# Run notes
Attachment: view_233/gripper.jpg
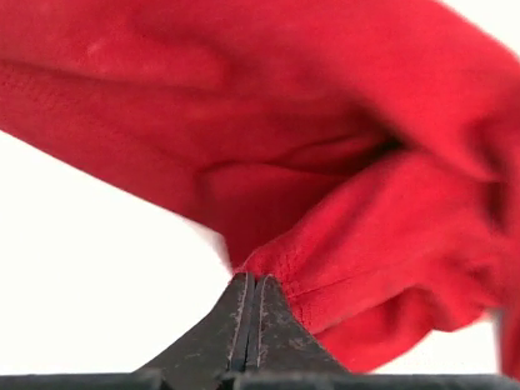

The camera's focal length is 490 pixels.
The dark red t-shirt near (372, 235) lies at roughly 24 cm from the camera.
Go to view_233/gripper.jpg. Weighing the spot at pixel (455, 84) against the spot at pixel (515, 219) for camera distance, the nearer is the spot at pixel (455, 84).
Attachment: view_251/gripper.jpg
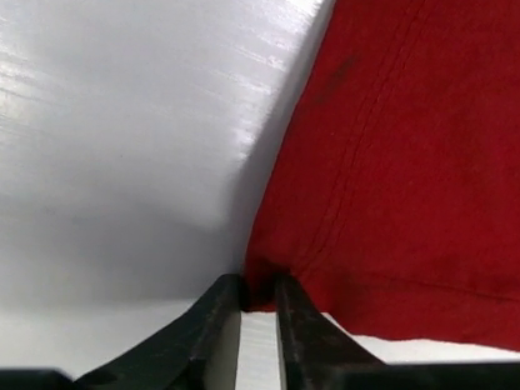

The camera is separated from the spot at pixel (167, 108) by 12 cm.
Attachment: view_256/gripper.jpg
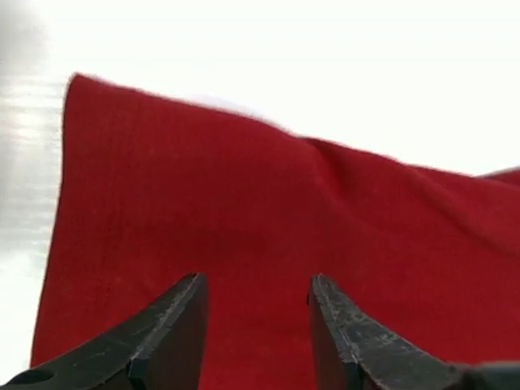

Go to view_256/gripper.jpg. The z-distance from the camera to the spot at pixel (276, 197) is 19 cm.
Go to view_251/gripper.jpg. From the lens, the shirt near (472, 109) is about 14 cm away.
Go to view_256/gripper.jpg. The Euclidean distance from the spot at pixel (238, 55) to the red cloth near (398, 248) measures 10 cm.
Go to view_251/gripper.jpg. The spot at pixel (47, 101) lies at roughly 11 cm from the camera.
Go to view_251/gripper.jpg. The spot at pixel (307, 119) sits 13 cm from the camera.
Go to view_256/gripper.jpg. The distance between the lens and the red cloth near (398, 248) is 20 cm.
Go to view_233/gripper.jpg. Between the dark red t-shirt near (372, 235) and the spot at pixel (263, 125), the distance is 8 cm.
